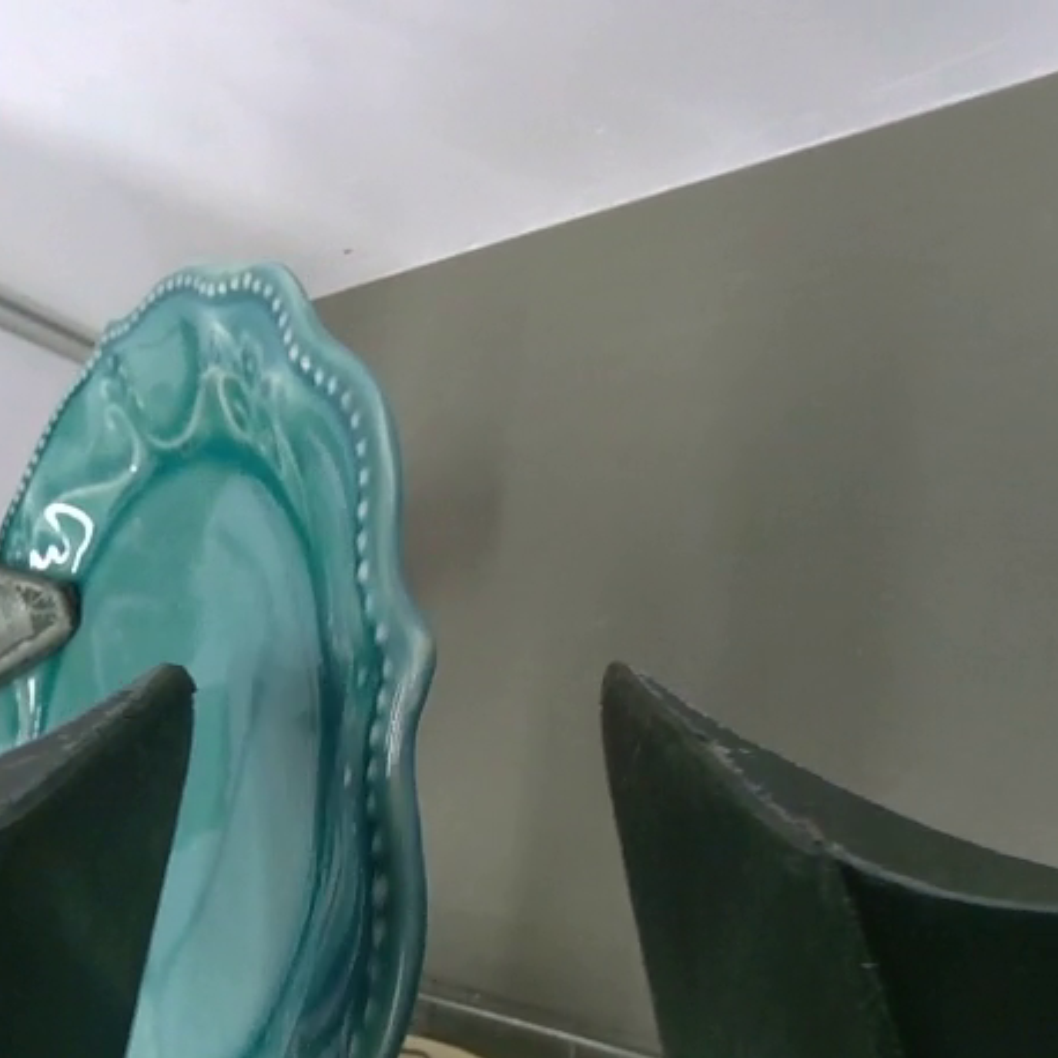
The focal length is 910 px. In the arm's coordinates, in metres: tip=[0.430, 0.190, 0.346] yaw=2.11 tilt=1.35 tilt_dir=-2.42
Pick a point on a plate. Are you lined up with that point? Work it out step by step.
Plate: at (215, 479)
Spot straight below the gripper: (395, 684)
Error right in the image: about -0.038 m
Error up in the image: about 0.047 m
Image right, in the arm's axes = (cos(yaw), sin(yaw)) = (cos(2.11), sin(2.11)) = (-0.513, 0.858)
Image up, in the arm's axes = (-sin(yaw), cos(yaw)) = (-0.858, -0.513)
Move = error right * image right + error up * image up = -0.038 * (-0.513, 0.858) + 0.047 * (-0.858, -0.513) = (-0.021, -0.057) m
Goal = tip + move = (0.430, 0.190) + (-0.021, -0.057) = (0.409, 0.133) m
Distance to move = sqrt((-0.021)^2 + (-0.057)^2) = 0.061 m
Lined up (within 0.02 m)? 0.061 >= 0.02, so no
